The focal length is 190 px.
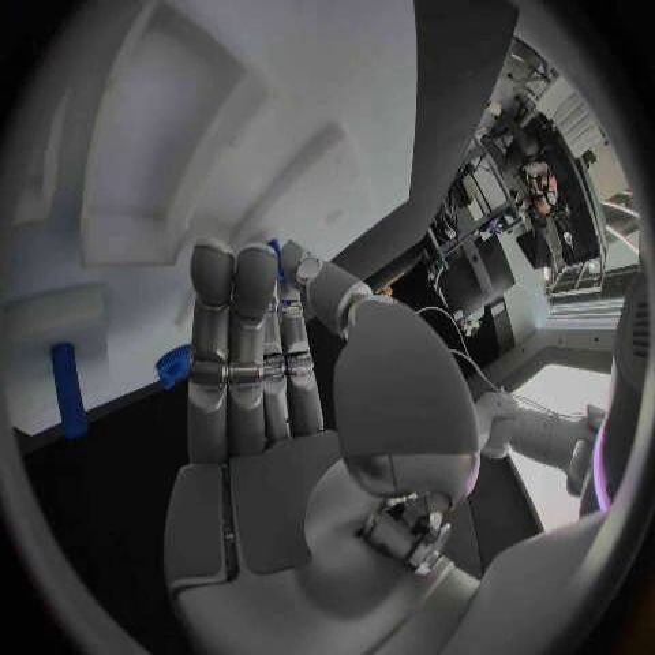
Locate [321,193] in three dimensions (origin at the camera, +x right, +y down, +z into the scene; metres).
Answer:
(-0.001, -0.071, 0.110)

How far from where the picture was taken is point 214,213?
77mm

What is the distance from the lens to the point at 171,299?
0.351 feet

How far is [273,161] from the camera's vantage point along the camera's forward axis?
72 millimetres

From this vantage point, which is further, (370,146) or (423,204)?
(423,204)

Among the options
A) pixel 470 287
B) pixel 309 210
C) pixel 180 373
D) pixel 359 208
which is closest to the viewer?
pixel 309 210

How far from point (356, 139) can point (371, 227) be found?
0.466 ft

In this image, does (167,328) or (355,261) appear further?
(355,261)

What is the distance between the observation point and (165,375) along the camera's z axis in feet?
0.60

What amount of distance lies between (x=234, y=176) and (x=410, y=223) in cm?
32.6

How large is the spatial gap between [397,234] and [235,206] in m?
0.33

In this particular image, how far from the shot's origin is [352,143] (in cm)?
8.5

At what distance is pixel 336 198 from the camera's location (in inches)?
4.86

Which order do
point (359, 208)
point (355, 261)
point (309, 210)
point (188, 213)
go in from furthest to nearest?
point (355, 261) > point (359, 208) > point (309, 210) > point (188, 213)

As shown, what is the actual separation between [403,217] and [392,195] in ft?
0.36

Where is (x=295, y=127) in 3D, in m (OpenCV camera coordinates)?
(-0.012, -0.070, 0.062)

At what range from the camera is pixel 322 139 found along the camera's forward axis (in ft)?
0.24

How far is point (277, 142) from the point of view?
6.4 centimetres

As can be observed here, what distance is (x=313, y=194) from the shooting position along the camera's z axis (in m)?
0.11

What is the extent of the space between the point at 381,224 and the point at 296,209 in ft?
0.57

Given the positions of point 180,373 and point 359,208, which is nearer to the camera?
point 359,208

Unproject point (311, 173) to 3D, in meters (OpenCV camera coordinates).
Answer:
(-0.006, -0.069, 0.090)

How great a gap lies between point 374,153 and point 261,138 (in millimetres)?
79
